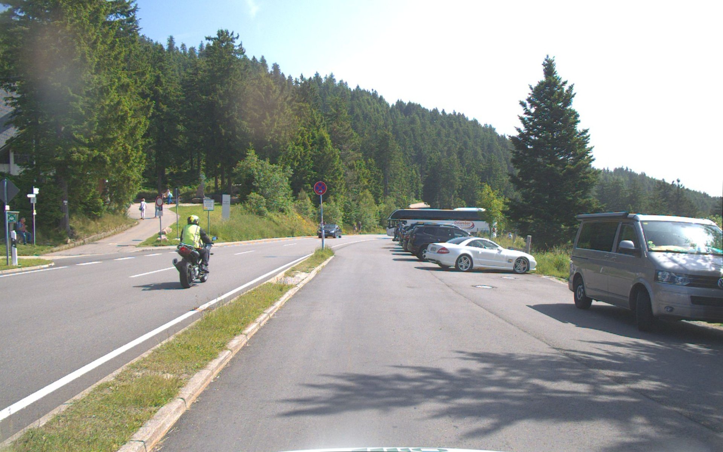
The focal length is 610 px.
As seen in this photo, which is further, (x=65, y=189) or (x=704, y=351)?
(x=65, y=189)

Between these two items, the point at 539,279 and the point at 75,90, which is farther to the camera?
the point at 75,90

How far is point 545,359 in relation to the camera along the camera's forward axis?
23.4 feet

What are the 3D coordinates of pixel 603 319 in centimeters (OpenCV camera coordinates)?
(441, 173, 1135)

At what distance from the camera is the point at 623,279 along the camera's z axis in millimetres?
11142

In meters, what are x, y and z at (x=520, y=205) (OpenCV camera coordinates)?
(9.34, -1.00, 37.08)

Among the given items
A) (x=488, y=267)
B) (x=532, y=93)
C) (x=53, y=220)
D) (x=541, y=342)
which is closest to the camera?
(x=541, y=342)

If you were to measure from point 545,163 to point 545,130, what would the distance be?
6.30ft

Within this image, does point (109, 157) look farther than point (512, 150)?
No

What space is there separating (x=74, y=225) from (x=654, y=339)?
122ft

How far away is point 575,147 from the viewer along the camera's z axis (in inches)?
1419

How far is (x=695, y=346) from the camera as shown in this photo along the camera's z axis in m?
8.82

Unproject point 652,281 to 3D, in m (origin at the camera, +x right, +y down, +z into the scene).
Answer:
(4.76, 0.94, 10.17)

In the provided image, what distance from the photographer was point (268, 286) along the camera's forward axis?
1418cm

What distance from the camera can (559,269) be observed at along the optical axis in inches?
989

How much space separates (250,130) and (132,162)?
4051cm

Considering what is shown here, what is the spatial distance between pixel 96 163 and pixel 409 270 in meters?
22.8

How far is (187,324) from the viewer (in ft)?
29.5

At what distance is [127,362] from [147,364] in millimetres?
649

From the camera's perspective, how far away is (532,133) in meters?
38.9

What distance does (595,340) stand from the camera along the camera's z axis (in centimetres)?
884

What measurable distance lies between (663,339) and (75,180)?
125 feet

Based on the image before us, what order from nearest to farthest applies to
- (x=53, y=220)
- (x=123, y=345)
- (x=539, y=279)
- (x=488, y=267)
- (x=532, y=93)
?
(x=123, y=345)
(x=539, y=279)
(x=488, y=267)
(x=53, y=220)
(x=532, y=93)
